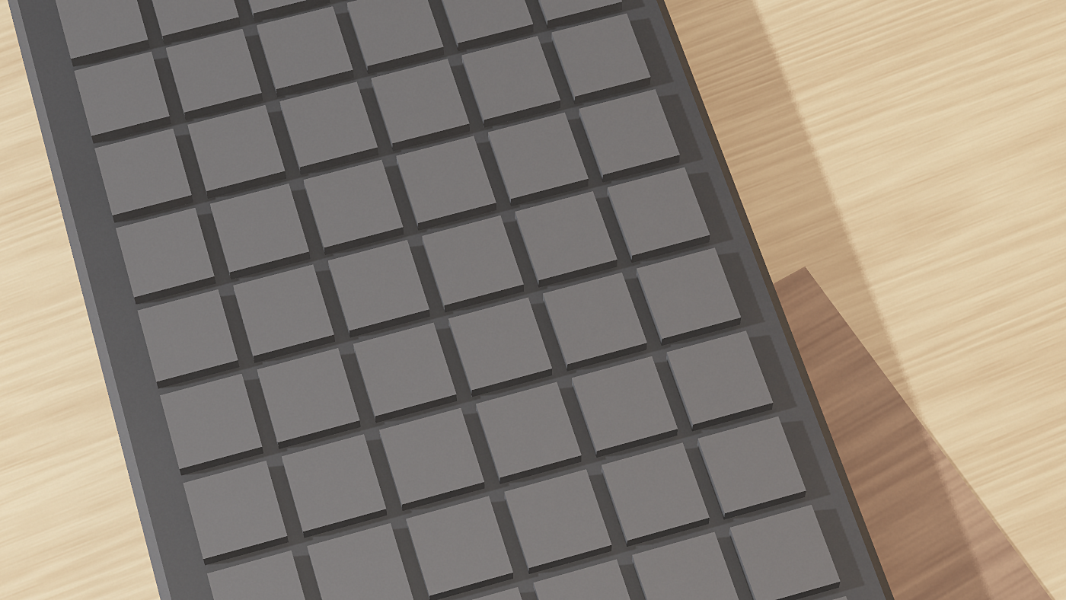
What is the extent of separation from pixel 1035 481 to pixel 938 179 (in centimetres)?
6.9

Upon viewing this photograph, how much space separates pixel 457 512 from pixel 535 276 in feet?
0.173

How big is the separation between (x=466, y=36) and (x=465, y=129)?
0.069 ft

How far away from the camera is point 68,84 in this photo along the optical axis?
57.4cm

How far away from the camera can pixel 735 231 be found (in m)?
0.558

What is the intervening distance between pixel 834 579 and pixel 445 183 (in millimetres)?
111

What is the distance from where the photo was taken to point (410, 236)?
1.828 feet

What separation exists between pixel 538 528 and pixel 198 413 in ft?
0.225

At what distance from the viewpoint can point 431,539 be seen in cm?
52.4

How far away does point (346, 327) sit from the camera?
21.57 inches

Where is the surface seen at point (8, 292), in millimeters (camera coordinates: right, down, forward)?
(-105, -1, 568)

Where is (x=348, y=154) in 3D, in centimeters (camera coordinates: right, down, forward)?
(-3.7, -2.9, 56.3)

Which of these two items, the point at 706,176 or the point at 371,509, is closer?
the point at 371,509

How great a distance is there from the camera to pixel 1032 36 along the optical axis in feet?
1.955

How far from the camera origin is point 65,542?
1.781 ft

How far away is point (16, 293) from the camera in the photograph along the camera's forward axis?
1.864 ft

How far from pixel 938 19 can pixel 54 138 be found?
0.186 m

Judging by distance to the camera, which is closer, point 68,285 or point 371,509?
point 371,509

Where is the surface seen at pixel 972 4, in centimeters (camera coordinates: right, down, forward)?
(9.3, -6.3, 60.0)

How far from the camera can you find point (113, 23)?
57.7 cm
